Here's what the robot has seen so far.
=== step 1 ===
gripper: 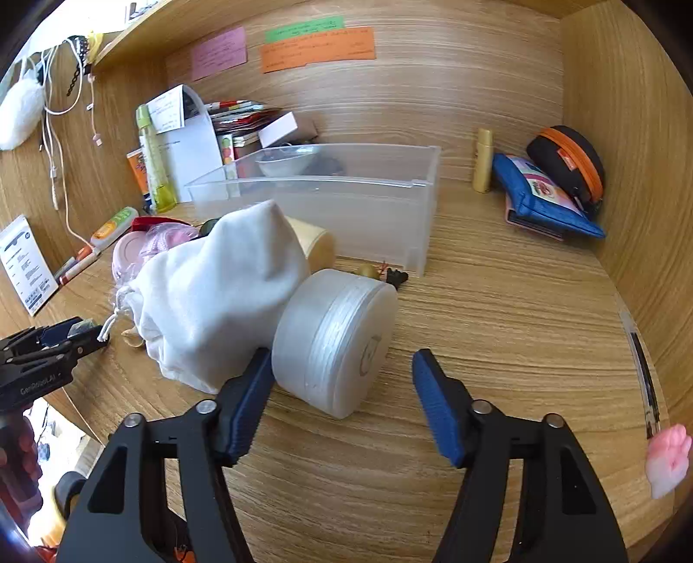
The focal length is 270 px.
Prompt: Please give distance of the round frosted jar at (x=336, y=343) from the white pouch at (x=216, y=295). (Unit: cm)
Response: 4.8

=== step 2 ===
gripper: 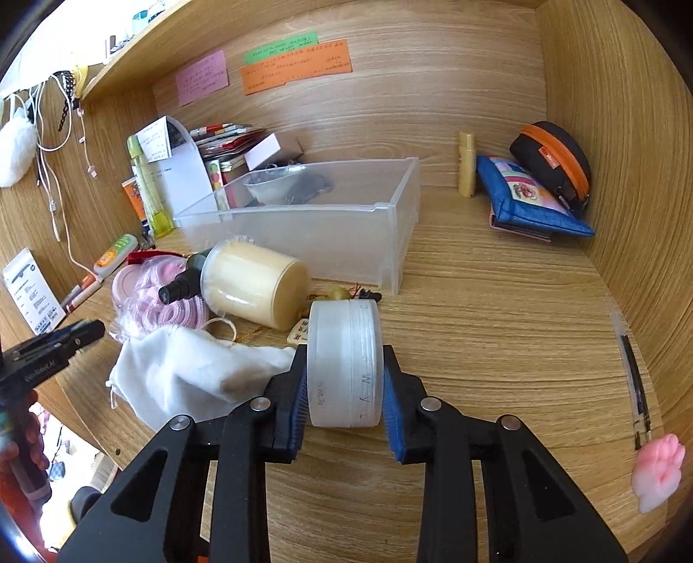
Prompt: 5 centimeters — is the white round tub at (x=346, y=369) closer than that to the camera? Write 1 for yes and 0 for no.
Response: 0

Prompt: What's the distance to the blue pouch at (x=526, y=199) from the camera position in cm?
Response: 21.8

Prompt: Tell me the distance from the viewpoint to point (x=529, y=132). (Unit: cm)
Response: 23.9

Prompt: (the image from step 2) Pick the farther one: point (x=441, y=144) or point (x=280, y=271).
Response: point (x=441, y=144)

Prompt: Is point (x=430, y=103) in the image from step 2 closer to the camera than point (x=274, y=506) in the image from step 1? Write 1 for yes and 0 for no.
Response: 0

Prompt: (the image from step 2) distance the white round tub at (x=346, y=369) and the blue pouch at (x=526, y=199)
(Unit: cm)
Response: 25.5

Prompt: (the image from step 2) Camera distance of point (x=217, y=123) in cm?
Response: 43.1

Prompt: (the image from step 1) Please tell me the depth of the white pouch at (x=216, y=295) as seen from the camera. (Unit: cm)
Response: 9.3

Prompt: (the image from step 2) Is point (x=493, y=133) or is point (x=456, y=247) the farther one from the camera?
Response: point (x=493, y=133)

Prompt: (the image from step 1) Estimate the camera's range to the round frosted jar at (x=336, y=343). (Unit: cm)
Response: 8.8

